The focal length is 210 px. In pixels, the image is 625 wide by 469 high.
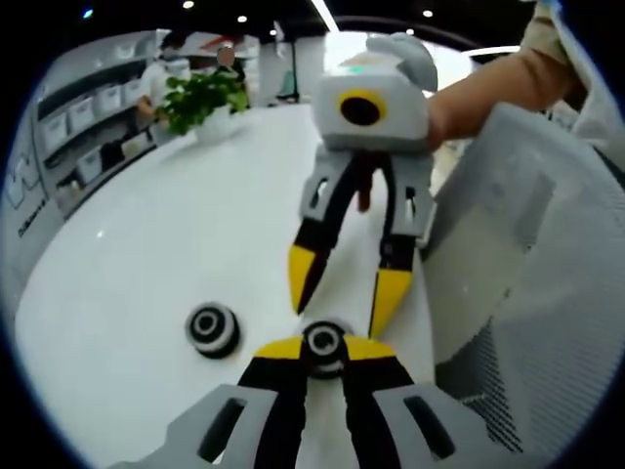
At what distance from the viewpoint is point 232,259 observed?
0.204 m

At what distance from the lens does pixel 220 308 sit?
0.465 feet

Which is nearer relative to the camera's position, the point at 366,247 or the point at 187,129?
the point at 366,247

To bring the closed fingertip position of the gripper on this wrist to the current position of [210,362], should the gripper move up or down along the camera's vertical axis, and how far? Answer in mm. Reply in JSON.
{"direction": "down", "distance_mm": 35}

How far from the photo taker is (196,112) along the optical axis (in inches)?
19.88

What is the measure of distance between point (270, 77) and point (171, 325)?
16.083ft

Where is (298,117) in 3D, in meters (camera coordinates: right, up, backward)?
(-0.100, 0.585, -0.864)

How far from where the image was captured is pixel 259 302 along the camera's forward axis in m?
0.167

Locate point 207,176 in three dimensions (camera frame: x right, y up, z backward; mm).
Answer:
(-239, 137, -383)

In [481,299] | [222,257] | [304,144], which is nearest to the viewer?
[481,299]

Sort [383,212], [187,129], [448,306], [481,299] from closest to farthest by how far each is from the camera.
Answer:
[481,299]
[448,306]
[383,212]
[187,129]

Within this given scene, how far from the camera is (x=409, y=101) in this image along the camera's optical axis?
0.287 ft

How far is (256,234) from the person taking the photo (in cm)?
23.3

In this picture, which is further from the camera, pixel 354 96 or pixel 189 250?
pixel 189 250

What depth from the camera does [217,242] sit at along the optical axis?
0.737 ft

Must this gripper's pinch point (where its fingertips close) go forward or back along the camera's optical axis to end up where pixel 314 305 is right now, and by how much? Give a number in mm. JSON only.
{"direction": "forward", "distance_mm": 49}

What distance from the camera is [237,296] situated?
17.1 cm

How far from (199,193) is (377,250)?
0.312 meters

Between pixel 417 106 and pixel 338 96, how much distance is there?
0.045 meters

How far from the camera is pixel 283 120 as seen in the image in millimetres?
818

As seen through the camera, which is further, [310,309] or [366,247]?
[366,247]

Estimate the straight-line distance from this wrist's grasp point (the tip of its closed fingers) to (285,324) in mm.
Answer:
47

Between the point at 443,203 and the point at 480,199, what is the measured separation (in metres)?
0.050

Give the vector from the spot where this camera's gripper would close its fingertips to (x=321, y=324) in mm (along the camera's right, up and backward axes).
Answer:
(-2, 2, -15)

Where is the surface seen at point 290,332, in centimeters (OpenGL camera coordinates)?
(-2.2, -7.0, -14.6)

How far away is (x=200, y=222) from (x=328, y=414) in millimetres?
272

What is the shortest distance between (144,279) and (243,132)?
698 millimetres
